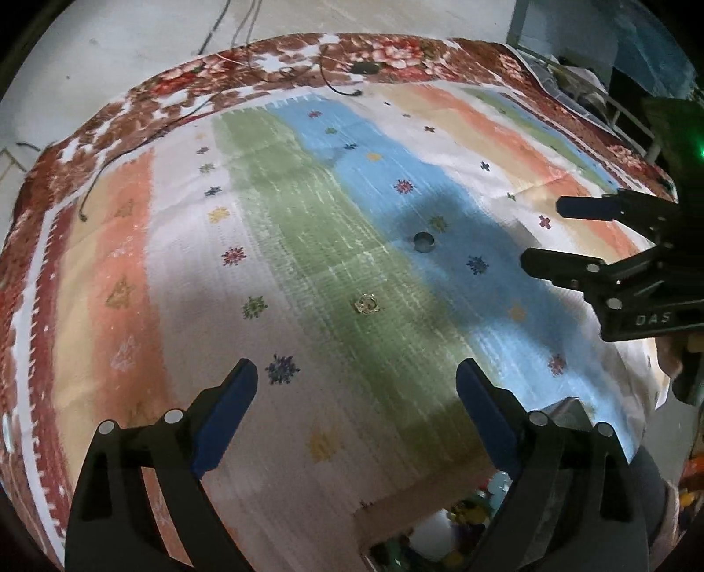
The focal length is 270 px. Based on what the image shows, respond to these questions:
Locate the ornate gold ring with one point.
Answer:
[366, 304]

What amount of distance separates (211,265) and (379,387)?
175 mm

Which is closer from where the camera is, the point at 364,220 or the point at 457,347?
the point at 457,347

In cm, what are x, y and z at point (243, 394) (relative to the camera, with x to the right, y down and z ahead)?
(-4.5, 4.1, 9.5)

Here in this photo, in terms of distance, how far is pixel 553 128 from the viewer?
1.692ft

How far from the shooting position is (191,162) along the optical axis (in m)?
0.300

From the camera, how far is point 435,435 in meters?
0.156

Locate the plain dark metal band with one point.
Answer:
[423,242]

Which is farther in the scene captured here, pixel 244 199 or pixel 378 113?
pixel 378 113

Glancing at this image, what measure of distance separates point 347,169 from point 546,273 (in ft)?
0.796

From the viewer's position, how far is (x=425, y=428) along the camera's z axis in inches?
6.24

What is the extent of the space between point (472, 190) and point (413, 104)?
279mm

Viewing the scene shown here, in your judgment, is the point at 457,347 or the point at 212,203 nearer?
the point at 457,347

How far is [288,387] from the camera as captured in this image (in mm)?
168

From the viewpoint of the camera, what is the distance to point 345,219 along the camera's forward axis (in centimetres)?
25.2

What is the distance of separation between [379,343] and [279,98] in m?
0.494

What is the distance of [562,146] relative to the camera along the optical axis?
44.1 cm

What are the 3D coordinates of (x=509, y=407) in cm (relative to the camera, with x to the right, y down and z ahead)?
(5.0, 3.9, 7.3)

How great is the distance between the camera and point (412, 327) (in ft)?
0.649
